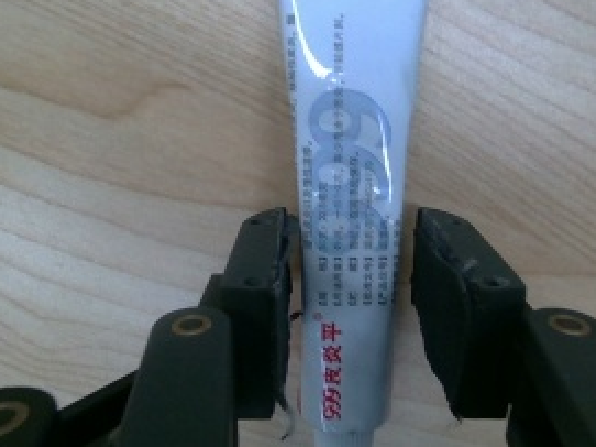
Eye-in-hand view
**Give the pixel coordinates of the thin white tube. Format: JSON**
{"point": [352, 179]}

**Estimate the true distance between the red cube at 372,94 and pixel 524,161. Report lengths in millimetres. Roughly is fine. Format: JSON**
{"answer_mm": null}

